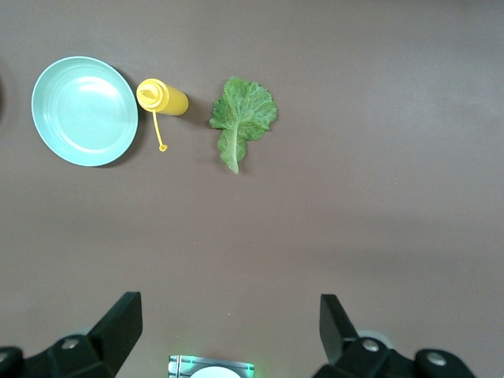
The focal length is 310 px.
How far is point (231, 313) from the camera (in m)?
0.68
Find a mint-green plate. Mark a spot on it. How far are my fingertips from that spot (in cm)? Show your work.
Where the fingertips would meet: pixel (233, 301), depth ~ 16.4 cm
Mint-green plate: pixel (84, 110), depth ~ 58.3 cm
Forward = object depth - fingertip depth = 58.3 - 16.4 = 41.9 cm
Right of the fingertips ~ -31.5 cm
Down from the fingertips ~ -21.4 cm
Distance = sqrt(forward**2 + right**2 + down**2) = sqrt(41.9**2 + (-31.5)**2 + (-21.4)**2) = 56.6 cm
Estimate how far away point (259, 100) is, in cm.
56.9
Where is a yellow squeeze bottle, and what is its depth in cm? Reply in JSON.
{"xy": [158, 98], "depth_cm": 43.6}
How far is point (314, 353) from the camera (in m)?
0.69
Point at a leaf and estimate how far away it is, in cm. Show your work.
Location: (246, 109)
Edge pixels: (218, 145), (262, 87)
Size in the image = sqrt((262 - 218)**2 + (145 - 87)**2) = 73 px
True size ~ 13.6 cm
Distance = focal length * true size / size in the image = 310 * 13.6 / 73 = 57.8 cm
